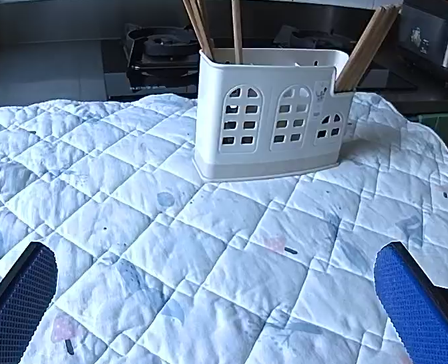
Input: What's the distance from my viewpoint to the white plastic utensil holder seen at <273, 119>?
Output: around 46.3 cm
Input: Which one is less deep in the scene, the spot at <302, 26> or the quilted white cloth seen at <210, 301>?
Output: the quilted white cloth seen at <210, 301>
Input: The spot at <142, 175> or the spot at <151, 18>, farther from camera?
Output: the spot at <151, 18>
Input: what is distance of the spot at <251, 361> to the camera
Output: around 28.7 cm
Input: Can you tell how far the spot at <237, 162> is from the camera?
Output: around 48.4 cm
Input: What's the distance from my viewpoint to the spot at <252, 238>?
Output: around 41.0 cm
